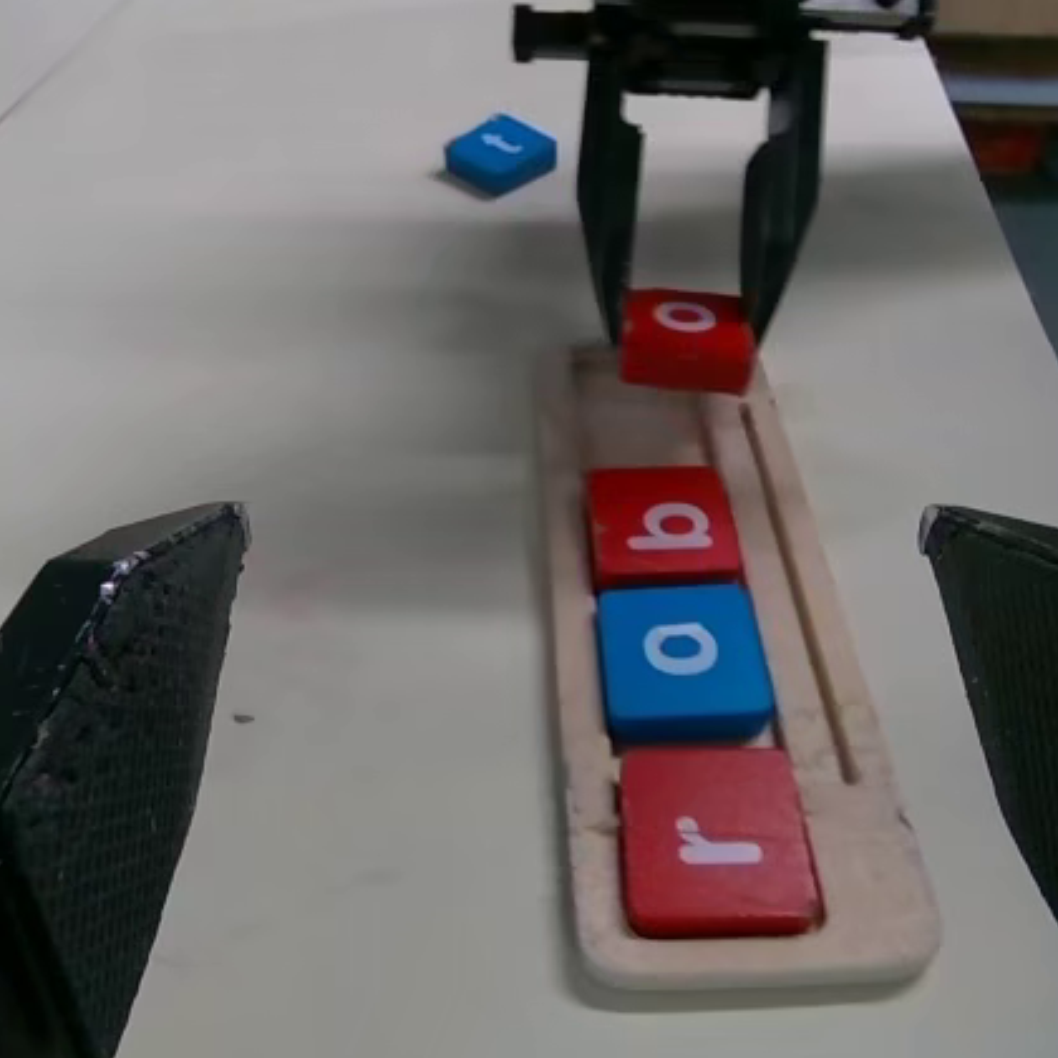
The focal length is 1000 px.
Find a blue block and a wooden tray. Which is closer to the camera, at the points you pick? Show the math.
Blue block: at (678, 651), depth ≈ 19.6 cm
Wooden tray: at (600, 424), depth ≈ 25.5 cm
Comparison: 19.6 < 25.5
Answer: blue block
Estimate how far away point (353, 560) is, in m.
0.23
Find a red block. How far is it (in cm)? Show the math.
Location: (716, 865)
Edges: (721, 749), (721, 935)
Size in pixels = 935 − 749 = 186 px
True size ≈ 3.2 cm
Distance from the camera = focal length × true size / size in pixels = 1000 × 3.2 / 186 = 17.2 cm
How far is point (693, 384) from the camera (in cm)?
23.1
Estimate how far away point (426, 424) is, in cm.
26.2
